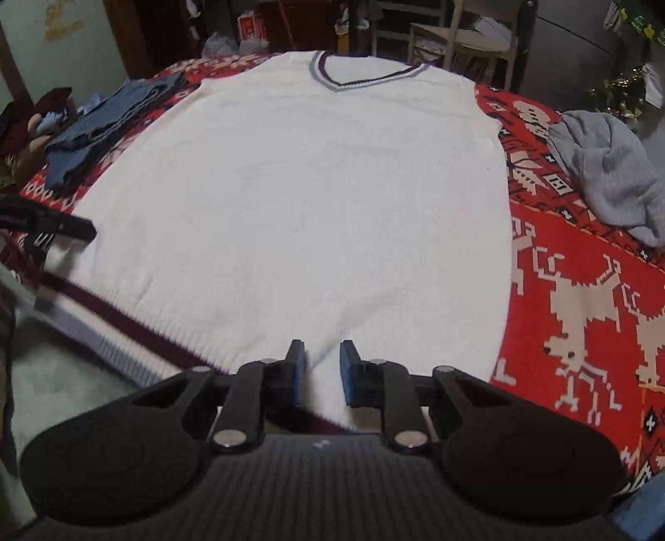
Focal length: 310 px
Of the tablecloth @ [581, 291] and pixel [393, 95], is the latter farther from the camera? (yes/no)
Yes
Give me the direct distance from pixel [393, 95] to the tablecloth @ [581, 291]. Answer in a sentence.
The distance is about 12 inches.
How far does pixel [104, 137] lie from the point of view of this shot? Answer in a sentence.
The camera is 13 inches from pixel [104, 137].
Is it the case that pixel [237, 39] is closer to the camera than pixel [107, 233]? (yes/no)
No
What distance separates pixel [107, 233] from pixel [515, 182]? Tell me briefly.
16 inches or so.
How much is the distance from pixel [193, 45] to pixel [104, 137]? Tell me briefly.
Close to 80 inches.
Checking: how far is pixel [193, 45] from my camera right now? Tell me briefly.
Somewhere near 64 inches.
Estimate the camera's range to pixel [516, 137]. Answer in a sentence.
The depth is 12 inches.
